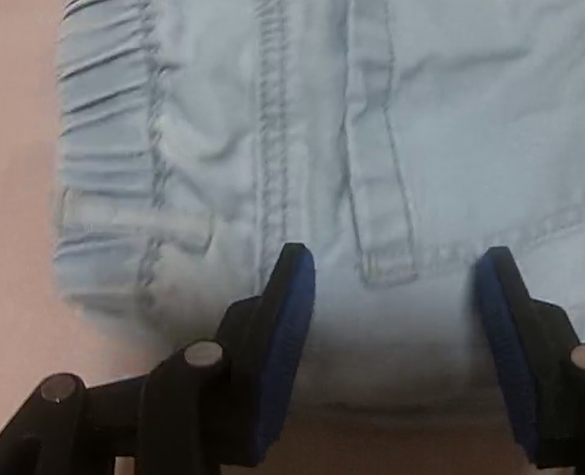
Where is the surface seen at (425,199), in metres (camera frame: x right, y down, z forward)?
(0.031, -0.009, 0.116)

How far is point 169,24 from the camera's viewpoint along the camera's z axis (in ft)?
0.404

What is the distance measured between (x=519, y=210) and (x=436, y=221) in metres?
0.021

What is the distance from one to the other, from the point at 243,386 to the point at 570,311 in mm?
76

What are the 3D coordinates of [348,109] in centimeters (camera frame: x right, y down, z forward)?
(1.4, -3.2, 12.2)

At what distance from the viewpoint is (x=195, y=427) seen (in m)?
0.068

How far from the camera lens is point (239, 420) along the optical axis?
74 millimetres

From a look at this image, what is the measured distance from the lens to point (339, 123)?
4.80 inches

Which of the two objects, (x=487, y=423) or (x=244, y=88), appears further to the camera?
(x=244, y=88)

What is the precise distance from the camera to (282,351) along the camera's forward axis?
0.090 meters

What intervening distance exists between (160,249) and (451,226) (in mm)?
70

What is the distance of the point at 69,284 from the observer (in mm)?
122

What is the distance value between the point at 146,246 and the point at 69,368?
1.61 inches

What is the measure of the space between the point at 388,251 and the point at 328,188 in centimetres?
2.1

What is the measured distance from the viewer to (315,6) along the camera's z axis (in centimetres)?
12.5

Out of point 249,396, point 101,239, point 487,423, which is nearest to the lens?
point 249,396

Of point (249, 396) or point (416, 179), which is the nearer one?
point (249, 396)

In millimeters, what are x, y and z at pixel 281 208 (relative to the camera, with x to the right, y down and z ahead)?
(-3, -7, 121)

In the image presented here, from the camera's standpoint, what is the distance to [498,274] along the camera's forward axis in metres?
0.098

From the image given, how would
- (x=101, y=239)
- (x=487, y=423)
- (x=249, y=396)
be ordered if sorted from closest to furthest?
(x=249, y=396) → (x=487, y=423) → (x=101, y=239)

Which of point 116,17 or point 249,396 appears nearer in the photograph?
point 249,396

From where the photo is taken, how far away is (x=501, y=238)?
0.366 ft

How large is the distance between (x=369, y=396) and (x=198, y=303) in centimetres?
4.4
